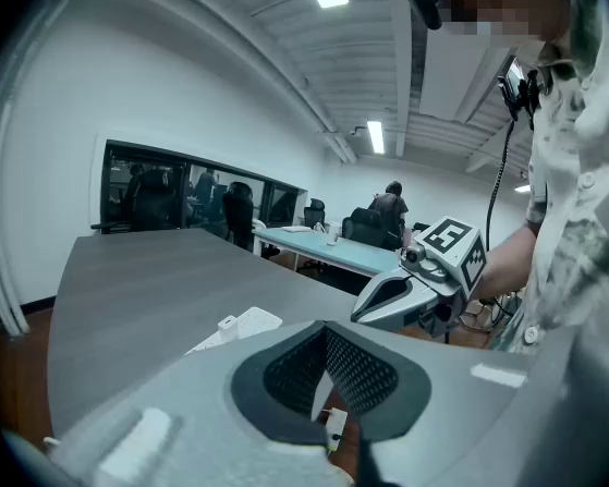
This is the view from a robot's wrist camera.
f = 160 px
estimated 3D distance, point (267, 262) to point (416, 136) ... 3.69m
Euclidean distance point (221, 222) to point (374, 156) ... 3.53m
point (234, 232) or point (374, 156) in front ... Point (234, 232)
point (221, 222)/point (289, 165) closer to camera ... Point (221, 222)
